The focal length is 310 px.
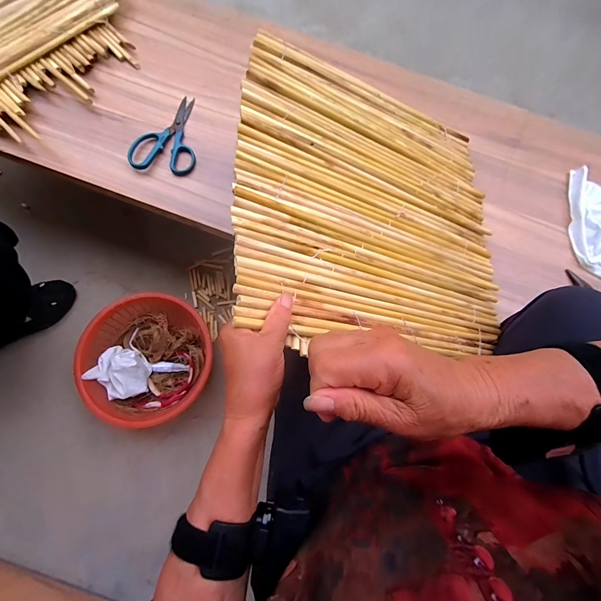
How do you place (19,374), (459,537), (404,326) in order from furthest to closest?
(19,374)
(404,326)
(459,537)

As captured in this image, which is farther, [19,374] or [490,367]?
[19,374]

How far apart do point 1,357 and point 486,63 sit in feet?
5.040

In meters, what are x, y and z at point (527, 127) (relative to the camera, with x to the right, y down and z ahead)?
(0.447, -0.340, 0.612)

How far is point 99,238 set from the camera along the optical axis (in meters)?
0.828

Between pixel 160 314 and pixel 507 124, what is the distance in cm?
82.3

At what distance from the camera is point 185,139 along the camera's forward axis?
0.572 m

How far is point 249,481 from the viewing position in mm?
252

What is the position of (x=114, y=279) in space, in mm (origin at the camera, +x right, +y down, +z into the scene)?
(-458, -53, 767)

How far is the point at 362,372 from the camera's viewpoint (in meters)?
0.177

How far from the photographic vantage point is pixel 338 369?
0.593 ft

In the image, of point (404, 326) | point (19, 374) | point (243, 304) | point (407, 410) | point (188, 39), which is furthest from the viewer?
point (19, 374)

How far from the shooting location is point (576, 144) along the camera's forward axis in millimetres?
606

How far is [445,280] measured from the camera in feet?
1.508

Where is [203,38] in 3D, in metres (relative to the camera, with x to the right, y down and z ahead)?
(-0.194, -0.525, 0.623)

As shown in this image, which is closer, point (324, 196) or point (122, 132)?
point (324, 196)

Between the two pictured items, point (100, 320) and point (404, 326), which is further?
point (100, 320)

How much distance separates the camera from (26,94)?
1.815ft

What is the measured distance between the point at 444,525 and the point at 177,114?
694 millimetres

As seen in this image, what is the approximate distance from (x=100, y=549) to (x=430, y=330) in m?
0.771

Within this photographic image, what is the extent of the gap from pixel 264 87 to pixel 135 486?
791mm

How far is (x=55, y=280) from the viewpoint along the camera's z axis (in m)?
0.712

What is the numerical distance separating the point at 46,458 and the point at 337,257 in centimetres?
75.7
